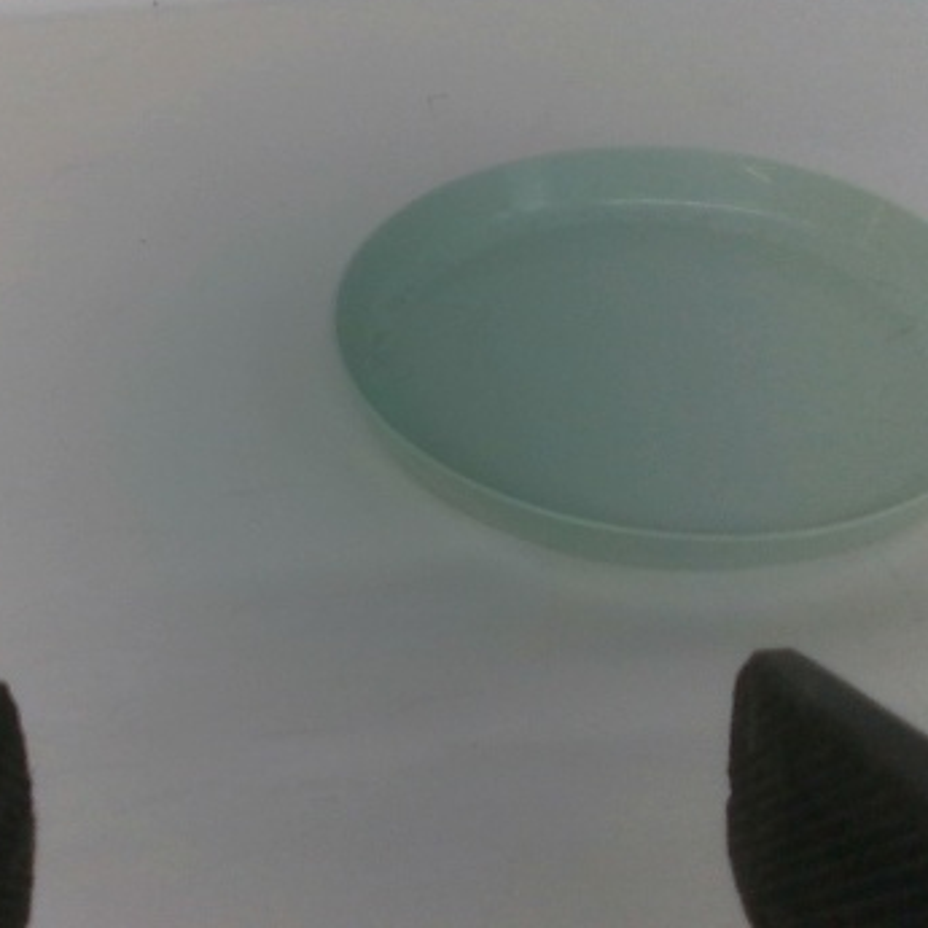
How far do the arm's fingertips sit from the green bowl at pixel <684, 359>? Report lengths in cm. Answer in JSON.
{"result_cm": 26.3}
